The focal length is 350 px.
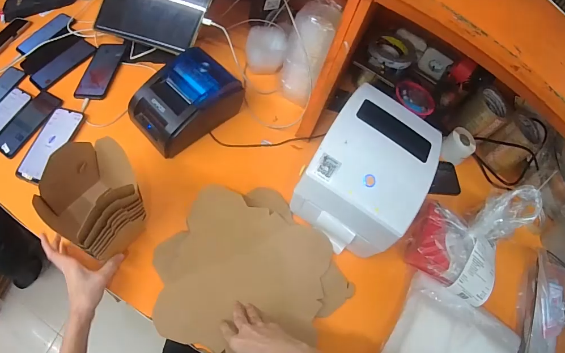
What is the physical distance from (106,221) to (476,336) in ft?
2.021

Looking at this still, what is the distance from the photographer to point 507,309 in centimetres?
62.6

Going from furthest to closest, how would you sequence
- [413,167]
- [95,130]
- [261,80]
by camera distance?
[261,80] → [95,130] → [413,167]

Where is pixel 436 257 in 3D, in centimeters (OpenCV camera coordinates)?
(27.3, 13.0, 55.5)

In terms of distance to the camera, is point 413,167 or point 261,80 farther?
point 261,80

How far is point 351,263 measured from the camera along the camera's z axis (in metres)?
0.583

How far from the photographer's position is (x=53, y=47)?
2.285ft

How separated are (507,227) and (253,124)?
1.665 feet

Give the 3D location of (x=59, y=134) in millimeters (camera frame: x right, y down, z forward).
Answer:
(-423, -95, 572)

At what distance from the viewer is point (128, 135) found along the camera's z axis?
0.602 m

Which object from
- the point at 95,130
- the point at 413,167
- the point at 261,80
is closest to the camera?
the point at 413,167

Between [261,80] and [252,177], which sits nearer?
[252,177]

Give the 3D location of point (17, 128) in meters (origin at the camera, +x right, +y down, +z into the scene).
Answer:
(-0.535, -0.118, 0.561)

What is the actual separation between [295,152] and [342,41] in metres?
0.270

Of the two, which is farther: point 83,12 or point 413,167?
point 83,12

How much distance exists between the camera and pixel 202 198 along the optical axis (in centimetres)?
54.7

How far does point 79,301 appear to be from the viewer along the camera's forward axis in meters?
0.385

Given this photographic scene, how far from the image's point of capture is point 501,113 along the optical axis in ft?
2.366

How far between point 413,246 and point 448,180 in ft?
0.763

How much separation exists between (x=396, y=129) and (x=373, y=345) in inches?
13.48

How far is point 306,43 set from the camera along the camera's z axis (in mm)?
565

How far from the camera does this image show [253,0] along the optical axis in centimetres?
73.9

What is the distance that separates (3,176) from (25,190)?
0.065 m
